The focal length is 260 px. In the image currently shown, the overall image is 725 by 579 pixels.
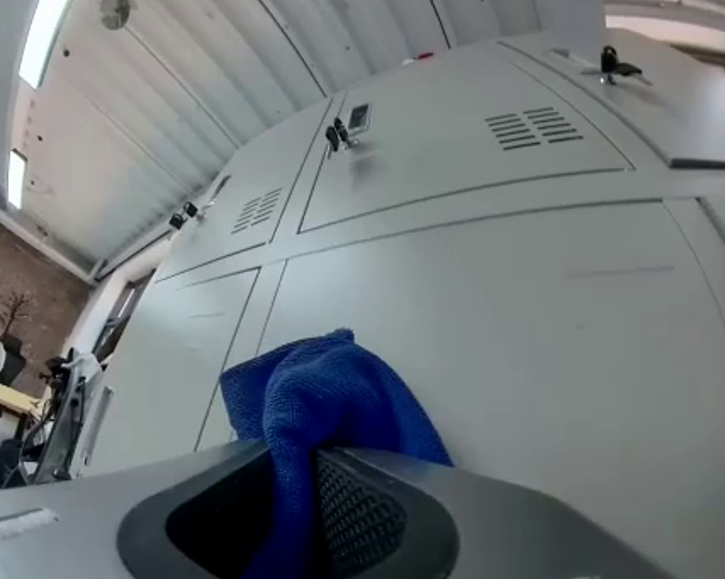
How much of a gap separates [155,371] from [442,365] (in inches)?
10.14

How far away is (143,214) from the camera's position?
6.825ft

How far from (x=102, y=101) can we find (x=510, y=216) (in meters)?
2.61

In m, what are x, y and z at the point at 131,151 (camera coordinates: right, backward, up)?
(-1.869, -1.486, 1.248)

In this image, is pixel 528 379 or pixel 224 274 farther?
pixel 224 274

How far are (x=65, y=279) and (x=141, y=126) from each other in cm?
341.5

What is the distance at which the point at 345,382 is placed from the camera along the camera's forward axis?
3.98 inches

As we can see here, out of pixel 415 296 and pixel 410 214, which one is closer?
pixel 415 296

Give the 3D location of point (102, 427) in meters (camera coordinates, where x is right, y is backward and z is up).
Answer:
(-0.302, -0.182, -0.168)

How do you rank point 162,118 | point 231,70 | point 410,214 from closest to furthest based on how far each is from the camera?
point 410,214
point 231,70
point 162,118

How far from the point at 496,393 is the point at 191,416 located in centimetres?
19.3

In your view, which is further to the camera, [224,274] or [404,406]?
[224,274]

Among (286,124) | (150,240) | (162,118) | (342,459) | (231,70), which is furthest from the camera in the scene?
(150,240)

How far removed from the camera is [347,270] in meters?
0.17

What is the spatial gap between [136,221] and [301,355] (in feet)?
10.91

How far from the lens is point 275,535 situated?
72 mm

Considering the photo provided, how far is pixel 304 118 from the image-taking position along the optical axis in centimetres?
45.3

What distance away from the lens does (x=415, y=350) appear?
0.12 m

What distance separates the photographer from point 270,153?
403 millimetres

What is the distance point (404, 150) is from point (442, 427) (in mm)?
228

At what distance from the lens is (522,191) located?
6.13 inches

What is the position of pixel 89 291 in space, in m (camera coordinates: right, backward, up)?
(-4.464, -2.751, 0.049)

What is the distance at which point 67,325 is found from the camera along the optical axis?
92.66 inches
